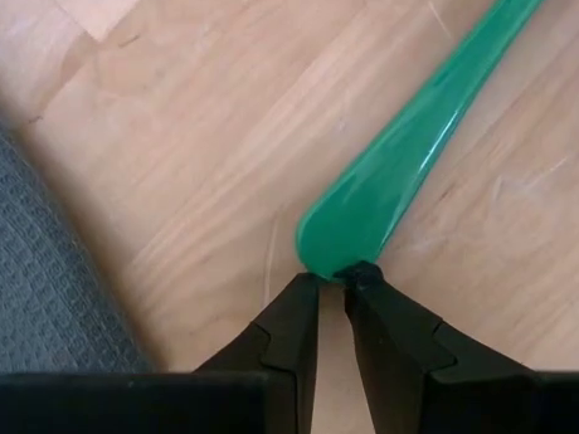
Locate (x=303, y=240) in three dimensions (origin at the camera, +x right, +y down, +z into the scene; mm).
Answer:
(4, 6, 107)

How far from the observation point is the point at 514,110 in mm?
108

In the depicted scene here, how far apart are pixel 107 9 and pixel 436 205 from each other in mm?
105

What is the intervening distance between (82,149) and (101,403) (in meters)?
0.095

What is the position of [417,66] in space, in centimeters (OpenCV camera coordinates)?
(3.4, -4.0, 10.9)

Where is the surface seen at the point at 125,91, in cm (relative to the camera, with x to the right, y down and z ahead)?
(-4.5, -3.5, 11.2)

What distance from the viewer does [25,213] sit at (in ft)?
0.316

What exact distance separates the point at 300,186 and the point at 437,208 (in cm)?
3.7

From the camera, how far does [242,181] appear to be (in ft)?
0.363

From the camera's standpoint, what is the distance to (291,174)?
0.110 metres

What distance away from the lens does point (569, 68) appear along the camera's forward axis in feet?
0.351

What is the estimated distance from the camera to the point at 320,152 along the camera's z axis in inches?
4.32

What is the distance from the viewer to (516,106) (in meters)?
0.108

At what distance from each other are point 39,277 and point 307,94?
0.263ft

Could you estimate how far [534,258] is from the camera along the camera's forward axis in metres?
0.107

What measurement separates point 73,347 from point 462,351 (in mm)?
85

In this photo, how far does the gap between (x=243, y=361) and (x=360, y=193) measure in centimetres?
5.9

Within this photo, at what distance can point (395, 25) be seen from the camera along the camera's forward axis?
109 millimetres
